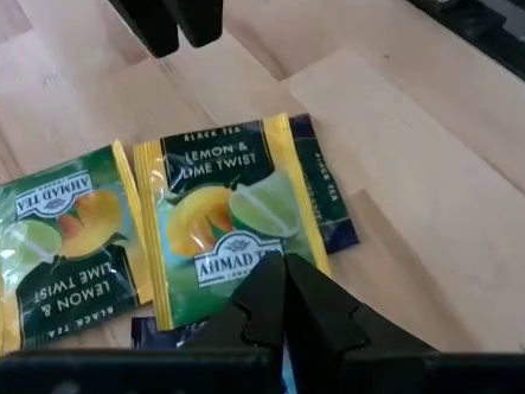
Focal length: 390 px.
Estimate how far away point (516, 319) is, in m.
0.13
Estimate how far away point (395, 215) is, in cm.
15.5
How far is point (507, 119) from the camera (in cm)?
17.5
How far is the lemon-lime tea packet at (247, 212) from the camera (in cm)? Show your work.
Real size ≈ 6.5 cm
Opposite edges: (145, 238), (308, 198)
Apparent size = √((308 - 145)² + (238 - 198)²) = 168 px
Depth = focal length × real size / apparent size = 390 × 6.5 / 168 = 15.1 cm
